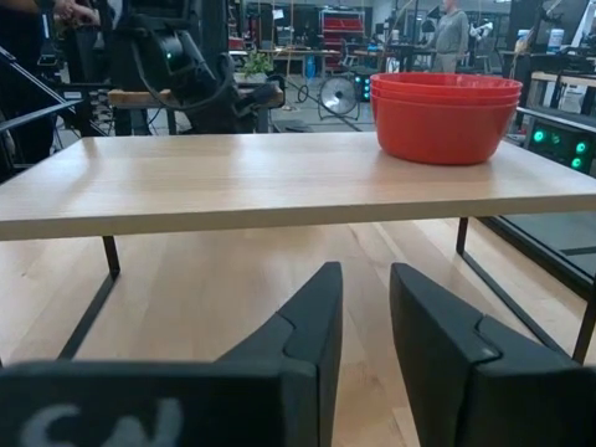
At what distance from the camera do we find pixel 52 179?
0.906ft

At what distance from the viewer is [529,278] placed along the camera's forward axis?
42.9cm

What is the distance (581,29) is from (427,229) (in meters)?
2.087

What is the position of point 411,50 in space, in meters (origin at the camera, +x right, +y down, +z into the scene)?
(0.696, -1.060, 2.406)

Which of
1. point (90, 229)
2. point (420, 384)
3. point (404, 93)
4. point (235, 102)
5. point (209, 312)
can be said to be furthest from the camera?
point (235, 102)

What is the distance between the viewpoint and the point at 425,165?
31.4 centimetres

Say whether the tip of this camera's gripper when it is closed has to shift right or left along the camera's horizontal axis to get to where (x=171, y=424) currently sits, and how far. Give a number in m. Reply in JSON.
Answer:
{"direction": "left", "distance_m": 0.029}

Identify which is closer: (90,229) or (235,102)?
(90,229)

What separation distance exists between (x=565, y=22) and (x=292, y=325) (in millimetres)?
2486

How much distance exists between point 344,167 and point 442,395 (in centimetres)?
25.3

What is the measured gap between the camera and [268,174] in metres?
0.293

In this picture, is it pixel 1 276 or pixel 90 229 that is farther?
pixel 1 276

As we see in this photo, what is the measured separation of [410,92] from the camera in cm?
29.8

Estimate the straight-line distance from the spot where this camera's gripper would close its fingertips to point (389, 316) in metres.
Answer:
0.279

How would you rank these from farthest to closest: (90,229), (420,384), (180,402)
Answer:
1. (90,229)
2. (420,384)
3. (180,402)

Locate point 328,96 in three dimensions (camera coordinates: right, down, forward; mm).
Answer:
(195, -801, 2523)

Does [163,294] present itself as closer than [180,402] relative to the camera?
No

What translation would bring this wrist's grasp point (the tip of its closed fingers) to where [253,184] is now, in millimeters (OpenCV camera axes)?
(-48, -45, 166)

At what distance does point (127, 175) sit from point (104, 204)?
4.6 centimetres

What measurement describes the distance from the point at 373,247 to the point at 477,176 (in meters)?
0.216

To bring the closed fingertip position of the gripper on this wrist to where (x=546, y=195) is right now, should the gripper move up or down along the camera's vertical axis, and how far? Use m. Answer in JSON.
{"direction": "up", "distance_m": 0.038}

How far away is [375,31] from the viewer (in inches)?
100.42

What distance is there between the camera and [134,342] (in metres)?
0.341

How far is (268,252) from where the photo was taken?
1.569 ft

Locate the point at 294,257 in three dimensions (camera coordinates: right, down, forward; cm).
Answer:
(-0.3, 4.0, 46.9)

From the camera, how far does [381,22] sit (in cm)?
252.9

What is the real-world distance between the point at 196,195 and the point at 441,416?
215 millimetres
